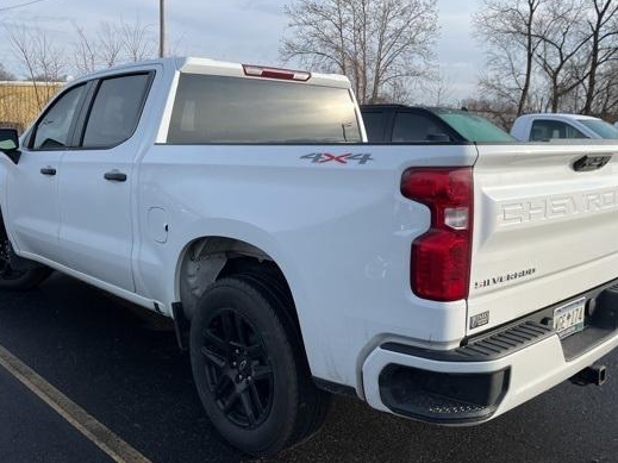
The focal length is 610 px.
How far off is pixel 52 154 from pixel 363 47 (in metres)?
26.1

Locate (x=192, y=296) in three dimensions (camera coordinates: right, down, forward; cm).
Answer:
(-65, 36, 335)

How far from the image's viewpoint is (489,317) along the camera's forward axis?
7.51 ft

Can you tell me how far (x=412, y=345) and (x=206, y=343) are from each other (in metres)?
1.27

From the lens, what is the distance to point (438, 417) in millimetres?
2197

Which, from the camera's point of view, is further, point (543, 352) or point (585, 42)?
point (585, 42)

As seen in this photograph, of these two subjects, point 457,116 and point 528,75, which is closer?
point 457,116

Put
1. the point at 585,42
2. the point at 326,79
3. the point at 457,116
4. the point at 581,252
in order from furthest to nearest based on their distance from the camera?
the point at 585,42, the point at 457,116, the point at 326,79, the point at 581,252

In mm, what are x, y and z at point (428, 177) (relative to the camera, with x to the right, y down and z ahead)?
(411, -186, 2098)

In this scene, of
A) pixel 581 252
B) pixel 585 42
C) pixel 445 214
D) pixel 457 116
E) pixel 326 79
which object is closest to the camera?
pixel 445 214

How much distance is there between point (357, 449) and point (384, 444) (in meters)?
0.14

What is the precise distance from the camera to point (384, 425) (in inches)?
129

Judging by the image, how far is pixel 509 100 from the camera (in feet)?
113

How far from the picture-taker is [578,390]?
3752mm

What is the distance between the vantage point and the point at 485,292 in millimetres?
2250

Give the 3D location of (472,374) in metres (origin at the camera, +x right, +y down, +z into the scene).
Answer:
(0.57, 0.50, 2.15)

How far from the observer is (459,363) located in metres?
2.13

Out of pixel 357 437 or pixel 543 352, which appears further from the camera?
pixel 357 437

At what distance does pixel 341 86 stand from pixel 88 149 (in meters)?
1.86

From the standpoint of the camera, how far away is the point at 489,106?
3511 cm

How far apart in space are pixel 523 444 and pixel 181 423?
5.80 feet

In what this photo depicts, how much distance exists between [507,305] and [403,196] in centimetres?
63

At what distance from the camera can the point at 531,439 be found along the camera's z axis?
3164 mm
